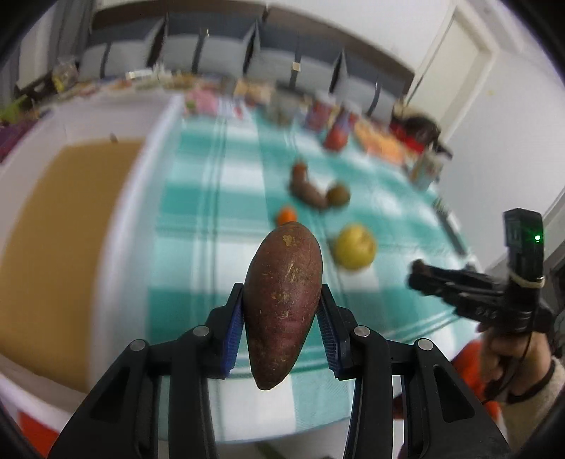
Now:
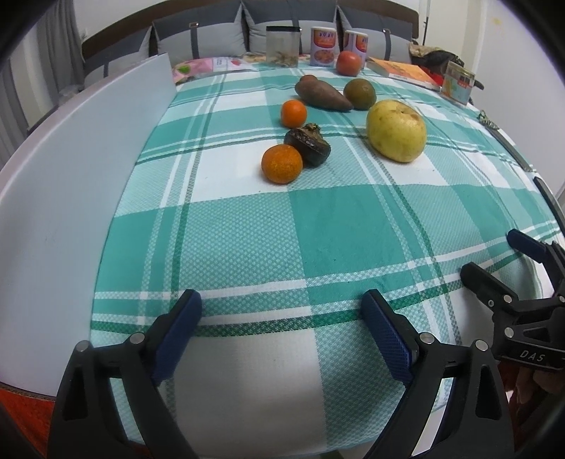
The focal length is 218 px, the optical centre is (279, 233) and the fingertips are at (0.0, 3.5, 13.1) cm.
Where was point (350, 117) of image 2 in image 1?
[325, 219]
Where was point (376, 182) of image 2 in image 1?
[332, 289]
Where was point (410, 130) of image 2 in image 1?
[364, 258]
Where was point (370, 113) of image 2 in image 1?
[341, 236]
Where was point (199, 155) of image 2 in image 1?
[215, 242]
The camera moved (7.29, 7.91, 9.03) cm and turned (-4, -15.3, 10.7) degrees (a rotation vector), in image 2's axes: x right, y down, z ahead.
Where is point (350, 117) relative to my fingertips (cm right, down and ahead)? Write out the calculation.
In image 1: (325, 219)
Lens distortion: too large to triangulate
Depth ≈ 24.2 cm
Right of the camera ≈ 9.1 cm
Down from the camera ≈ -15.0 cm
From the fingertips = (right, down, depth) − fingertips = (9.1, -15.0, 24.2) − (0.0, 3.5, 13.1) = (9.1, -18.5, 11.1) cm
Would the fingertips close on that exact spot? no
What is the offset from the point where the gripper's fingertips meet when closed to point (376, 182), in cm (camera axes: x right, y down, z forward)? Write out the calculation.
In image 1: (332, 289)
Lens distortion: too large to triangulate
Depth ≈ 16.7 cm
Right of the camera ≈ 8.2 cm
Down from the camera ≈ -4.3 cm
From the fingertips = (right, down, depth) − fingertips = (8.2, -4.3, 16.7) − (0.0, 3.5, 13.1) = (8.2, -7.8, 3.6) cm
Would the fingertips close on that exact spot? no
